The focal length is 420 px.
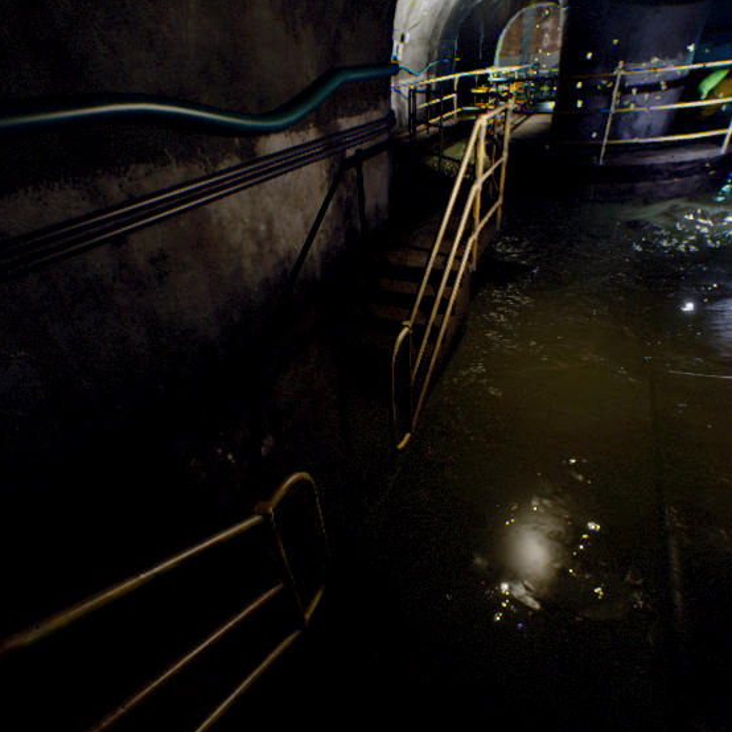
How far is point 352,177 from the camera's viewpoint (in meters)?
4.54

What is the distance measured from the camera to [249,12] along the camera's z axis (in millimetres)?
2743

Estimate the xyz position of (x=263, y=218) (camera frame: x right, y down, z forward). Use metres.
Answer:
(-0.84, -1.21, 3.41)

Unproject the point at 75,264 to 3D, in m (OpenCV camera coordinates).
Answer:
(-1.54, -0.54, 2.16)

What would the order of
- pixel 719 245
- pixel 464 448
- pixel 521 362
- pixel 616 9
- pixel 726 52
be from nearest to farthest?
pixel 464 448 → pixel 521 362 → pixel 719 245 → pixel 616 9 → pixel 726 52

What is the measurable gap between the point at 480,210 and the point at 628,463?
356 centimetres

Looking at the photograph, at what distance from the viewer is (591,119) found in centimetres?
822

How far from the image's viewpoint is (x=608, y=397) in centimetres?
392

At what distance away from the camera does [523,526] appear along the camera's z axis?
9.61 feet

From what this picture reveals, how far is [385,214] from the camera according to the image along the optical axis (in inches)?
216

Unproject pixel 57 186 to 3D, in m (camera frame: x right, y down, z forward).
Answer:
(-1.52, -0.88, 1.99)

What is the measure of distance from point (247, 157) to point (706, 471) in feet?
12.9

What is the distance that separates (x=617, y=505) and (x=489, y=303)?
2.86 metres

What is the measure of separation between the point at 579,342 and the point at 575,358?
32cm

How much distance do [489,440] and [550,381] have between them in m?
1.05

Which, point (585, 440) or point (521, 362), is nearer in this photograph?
point (585, 440)

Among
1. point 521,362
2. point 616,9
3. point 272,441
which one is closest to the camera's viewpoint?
point 272,441

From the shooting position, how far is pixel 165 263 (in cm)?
266

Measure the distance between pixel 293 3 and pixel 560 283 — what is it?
449 cm

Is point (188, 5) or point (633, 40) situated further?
point (633, 40)

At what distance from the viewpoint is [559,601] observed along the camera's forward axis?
253cm

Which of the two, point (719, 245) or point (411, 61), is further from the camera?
point (411, 61)

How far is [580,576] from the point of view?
264 cm
